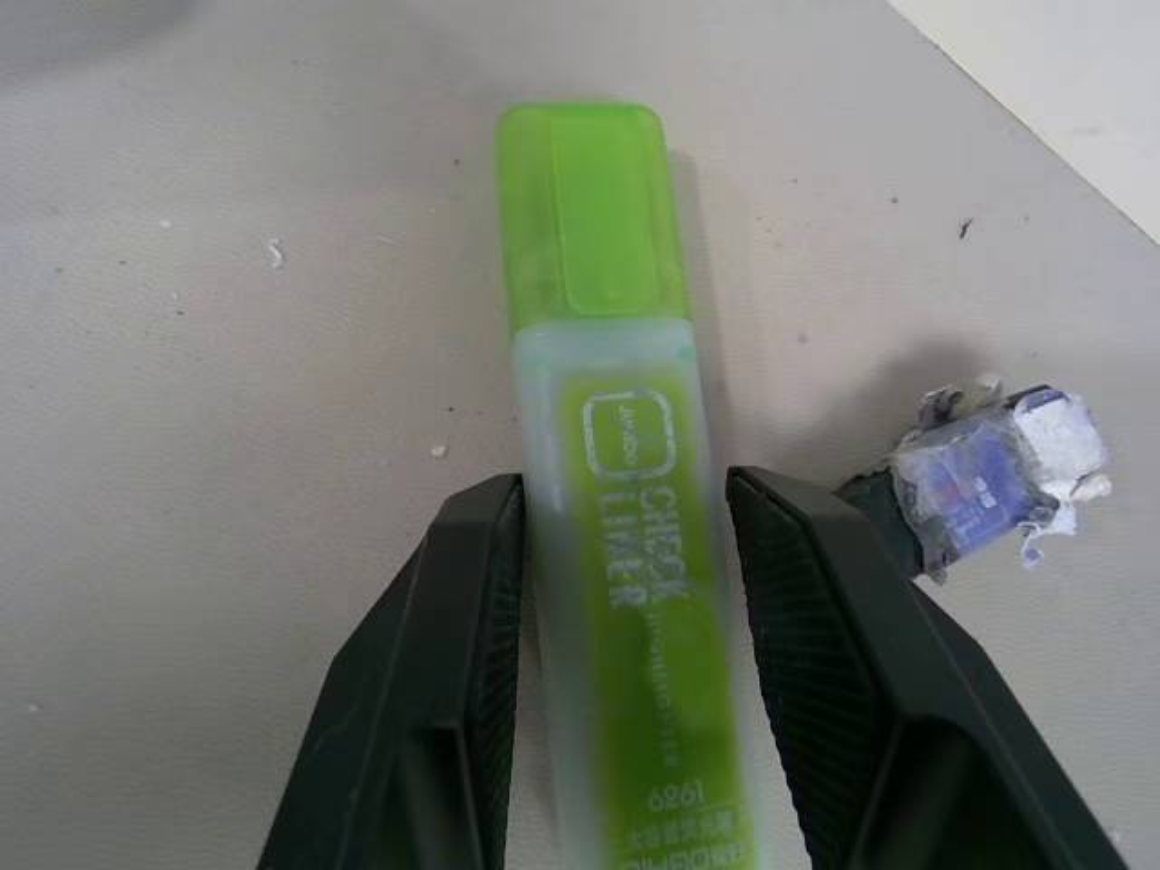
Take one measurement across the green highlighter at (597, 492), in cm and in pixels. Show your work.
Physical size: about 2.3 cm
Edges: (529, 502), (710, 478)
Size in the image = sqrt((710 - 529)^2 + (502 - 478)^2) = 183 px
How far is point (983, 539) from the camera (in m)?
0.095
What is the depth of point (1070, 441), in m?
0.099
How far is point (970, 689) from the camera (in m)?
0.060
